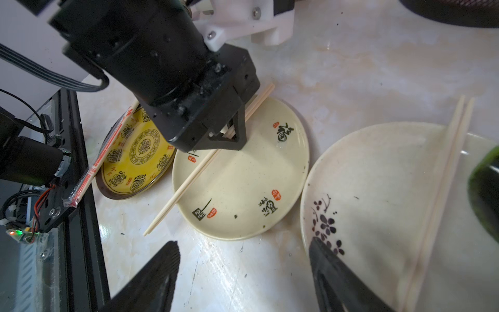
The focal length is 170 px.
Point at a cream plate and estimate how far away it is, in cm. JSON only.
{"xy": [245, 192], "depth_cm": 18.1}
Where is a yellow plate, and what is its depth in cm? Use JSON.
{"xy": [139, 158], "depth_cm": 25.6}
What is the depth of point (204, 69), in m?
0.108
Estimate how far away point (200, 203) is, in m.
0.190
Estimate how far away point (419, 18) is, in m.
0.197
